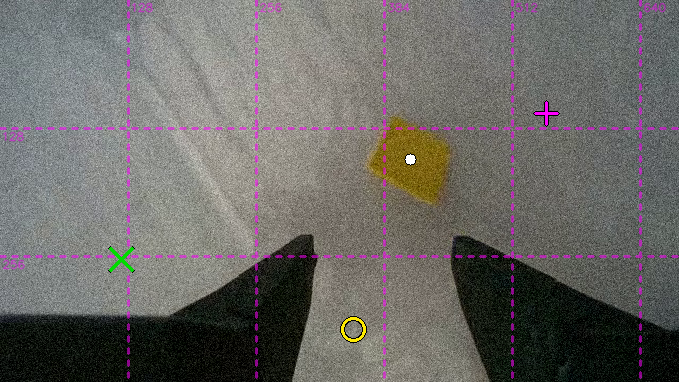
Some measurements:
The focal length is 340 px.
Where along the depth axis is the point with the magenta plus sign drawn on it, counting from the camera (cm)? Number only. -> 15
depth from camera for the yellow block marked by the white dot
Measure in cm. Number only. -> 15
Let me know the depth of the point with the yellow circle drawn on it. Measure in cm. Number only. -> 16
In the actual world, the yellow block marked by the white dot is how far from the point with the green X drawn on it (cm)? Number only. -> 14
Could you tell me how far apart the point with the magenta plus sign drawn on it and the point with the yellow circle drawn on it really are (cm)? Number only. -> 13
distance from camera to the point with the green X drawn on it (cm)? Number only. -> 16
